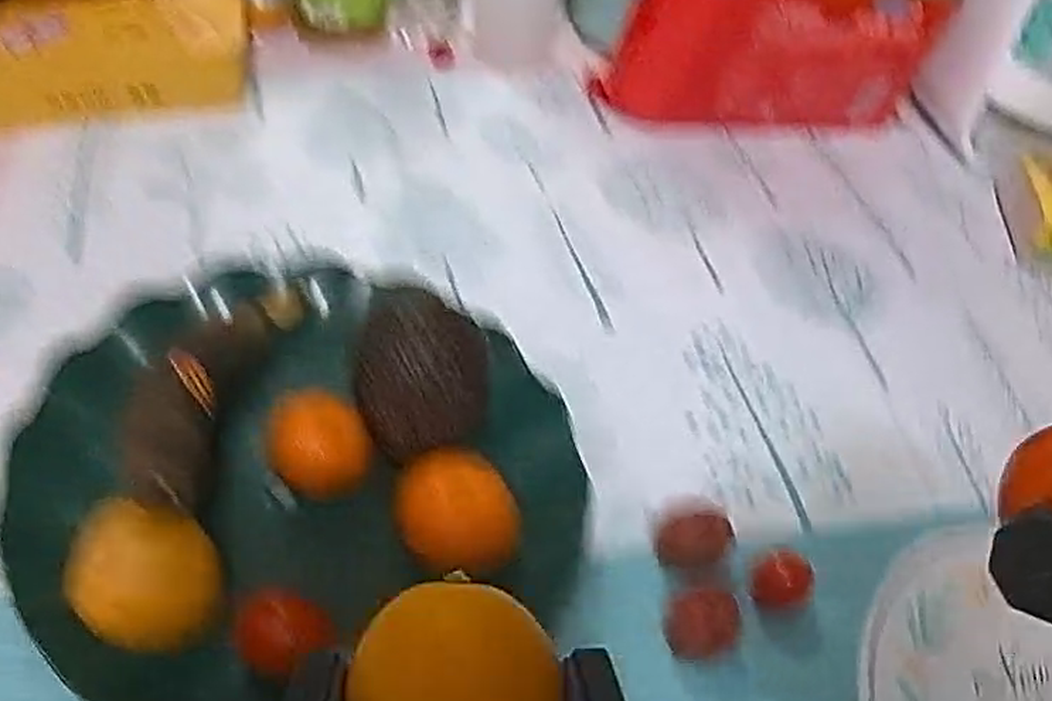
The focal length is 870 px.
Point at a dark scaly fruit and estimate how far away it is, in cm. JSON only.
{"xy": [425, 363], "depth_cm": 34.1}
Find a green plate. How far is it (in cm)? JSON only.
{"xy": [339, 555], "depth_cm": 34.2}
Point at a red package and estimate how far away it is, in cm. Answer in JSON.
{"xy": [724, 43], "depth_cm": 50.1}
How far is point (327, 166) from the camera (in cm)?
49.6
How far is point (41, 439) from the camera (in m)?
0.336
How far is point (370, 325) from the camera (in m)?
0.353
